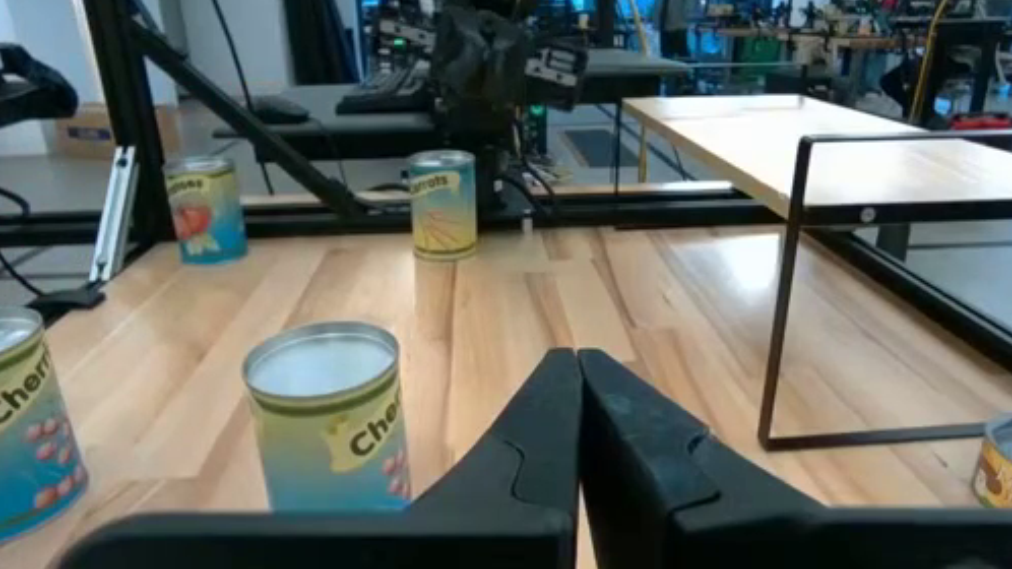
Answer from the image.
Physically, the tall can located at (x=206, y=208) is about 10.6 cm in length.
Measured from the camera, the tall can located at (x=206, y=208) is 64.4 cm away.
